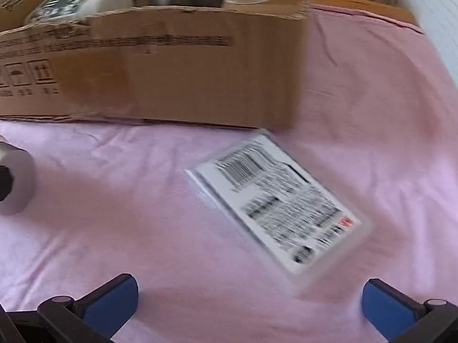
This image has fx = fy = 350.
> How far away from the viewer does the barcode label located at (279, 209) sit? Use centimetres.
Roughly 16.7 centimetres.
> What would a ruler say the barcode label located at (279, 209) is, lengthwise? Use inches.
Roughly 3.0 inches.
